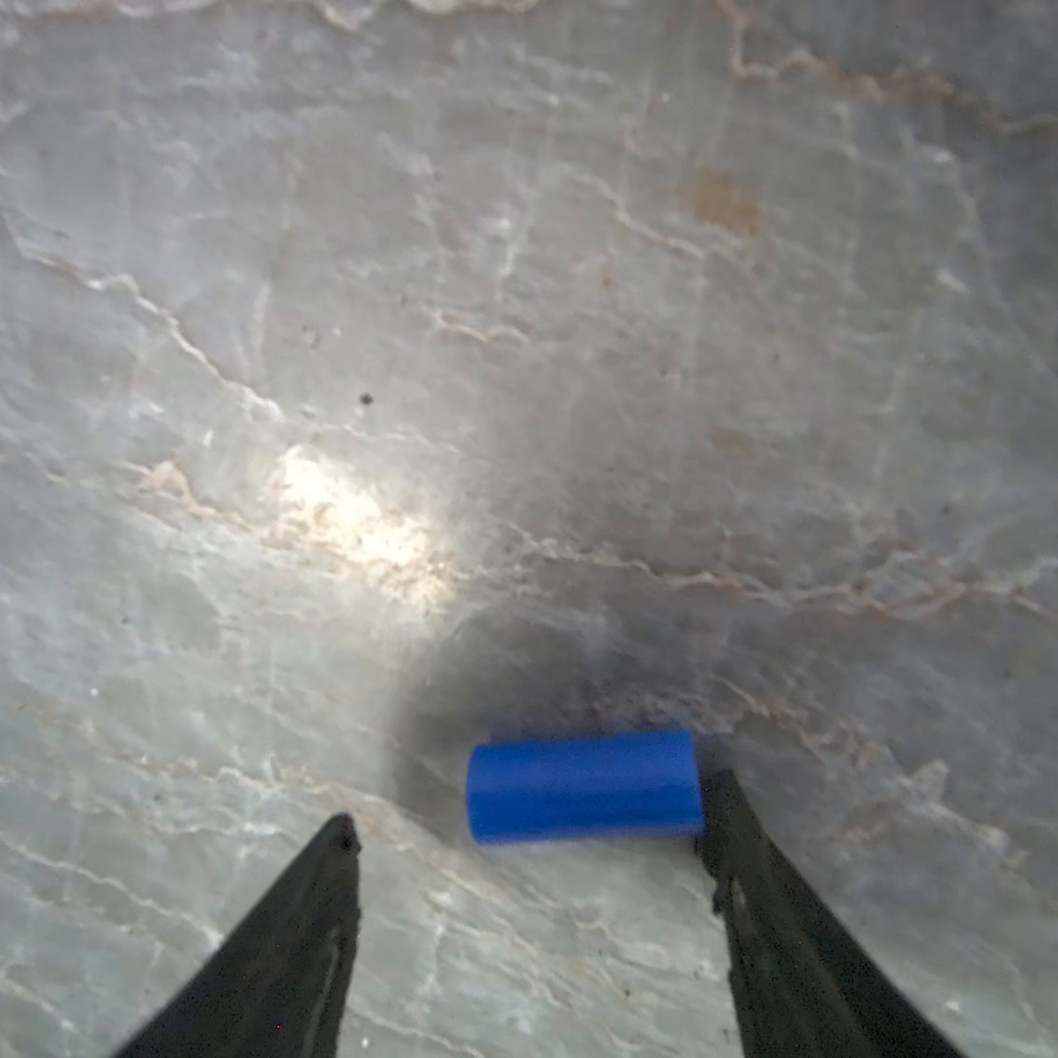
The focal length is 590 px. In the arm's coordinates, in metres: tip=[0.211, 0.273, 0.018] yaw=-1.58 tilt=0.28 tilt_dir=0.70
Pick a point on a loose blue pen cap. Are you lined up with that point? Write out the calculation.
Loose blue pen cap: at (583, 786)
Where the gripper would land: (540, 813)
Error right in the image ≈ 0.009 m
Error up in the image ≈ 0.015 m
Image right, in the arm's axes = (cos(yaw), sin(yaw)) = (cos(-1.58), sin(-1.58)) = (-0.009, -1.000)
Image up, in the arm's axes = (-sin(yaw), cos(yaw)) = (1.000, -0.009)
Move = error right · image right + error up · image up = 0.009 · (-0.009, -1.000) + 0.015 · (1.000, -0.009) = (0.015, -0.009) m
Goal = tip + move = (0.211, 0.273) + (0.015, -0.009) = (0.226, 0.264) m
Length of the move = √(0.015² + (-0.009)²) = 0.017 m
Lined up (within 0.02 m)? 0.017 < 0.02, so yes
